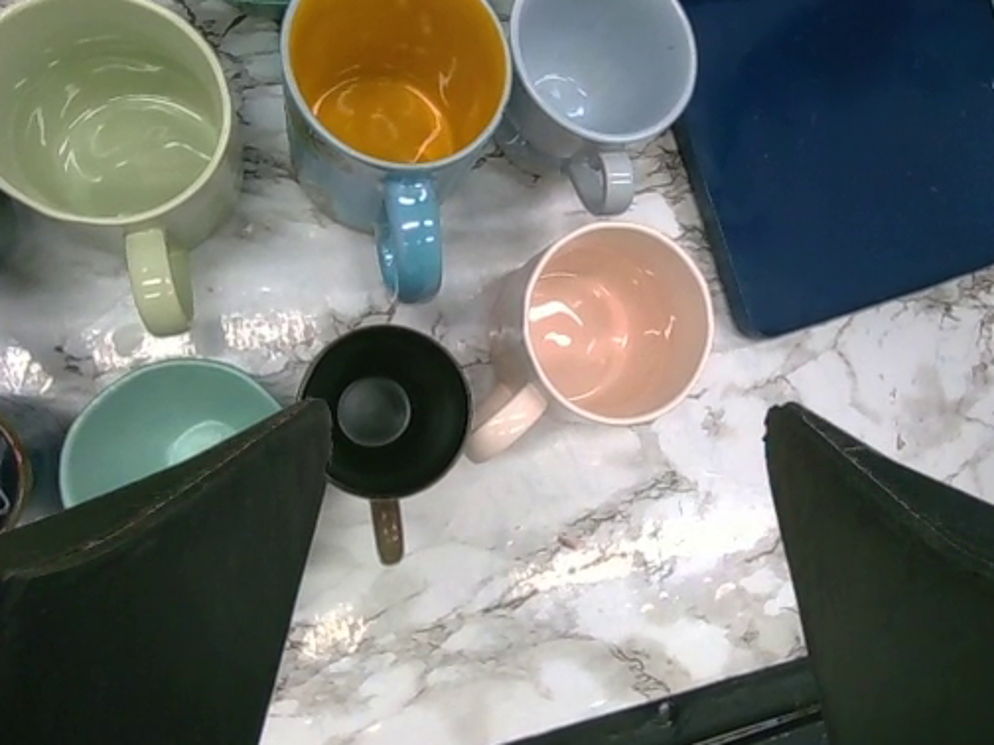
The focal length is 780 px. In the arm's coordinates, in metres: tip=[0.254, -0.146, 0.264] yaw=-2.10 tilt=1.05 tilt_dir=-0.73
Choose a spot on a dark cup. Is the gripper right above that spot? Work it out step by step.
Dark cup: pixel (391, 385)
Going straight down, the gripper lands at: (407, 432)
Error right in the image: about -0.006 m
Error up in the image: about 0.023 m
Image right, in the arm's axes = (cos(yaw), sin(yaw)) = (cos(-2.10), sin(-2.10)) = (-0.505, -0.863)
Image up, in the arm's axes = (-sin(yaw), cos(yaw)) = (0.863, -0.505)
Move = error right * image right + error up * image up = -0.006 * (-0.505, -0.863) + 0.023 * (0.863, -0.505) = (0.023, -0.006) m
New position = tip + move = (0.254, -0.146) + (0.023, -0.006) = (0.277, -0.152) m
Distance to move = sqrt(0.023^2 + (-0.006)^2) = 0.024 m
Lined up (within 0.02 m)? 0.024 >= 0.02, so no
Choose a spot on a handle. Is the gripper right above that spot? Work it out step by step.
Handle: pixel (154, 265)
Going straight down, the gripper lands at: (407, 432)
Error right in the image: about -0.100 m
Error up in the image: about 0.061 m
Image right, in the arm's axes = (cos(yaw), sin(yaw)) = (cos(-2.10), sin(-2.10)) = (-0.505, -0.863)
Image up, in the arm's axes = (-sin(yaw), cos(yaw)) = (0.863, -0.505)
Move = error right * image right + error up * image up = -0.100 * (-0.505, -0.863) + 0.061 * (0.863, -0.505) = (0.103, 0.055) m
New position = tip + move = (0.254, -0.146) + (0.103, 0.055) = (0.357, -0.091) m
Distance to move = sqrt(0.103^2 + 0.055^2) = 0.117 m
Lined up (within 0.02 m)? 0.117 >= 0.02, so no
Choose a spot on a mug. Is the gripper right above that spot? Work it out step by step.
Mug: pixel (93, 99)
Going straight down, the gripper lands at: (407, 432)
Error right in the image: about -0.140 m
Error up in the image: about 0.145 m
Image right, in the arm's axes = (cos(yaw), sin(yaw)) = (cos(-2.10), sin(-2.10)) = (-0.505, -0.863)
Image up, in the arm's axes = (-sin(yaw), cos(yaw)) = (0.863, -0.505)
Move = error right * image right + error up * image up = -0.140 * (-0.505, -0.863) + 0.145 * (0.863, -0.505) = (0.196, 0.048) m
New position = tip + move = (0.254, -0.146) + (0.196, 0.048) = (0.450, -0.098) m
Distance to move = sqrt(0.196^2 + 0.048^2) = 0.202 m
Lined up (within 0.02 m)? 0.202 >= 0.02, so no
